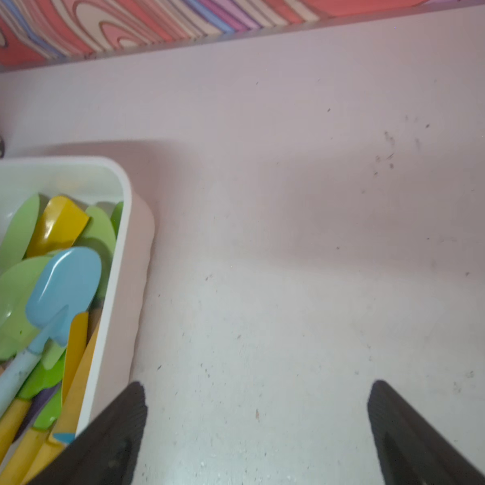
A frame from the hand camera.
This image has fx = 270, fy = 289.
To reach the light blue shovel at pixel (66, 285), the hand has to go left.
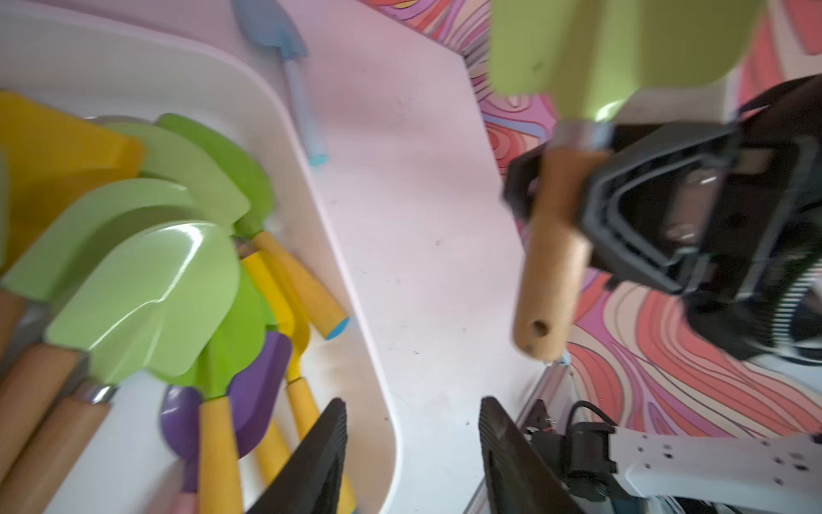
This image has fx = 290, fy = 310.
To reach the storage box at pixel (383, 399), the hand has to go left.
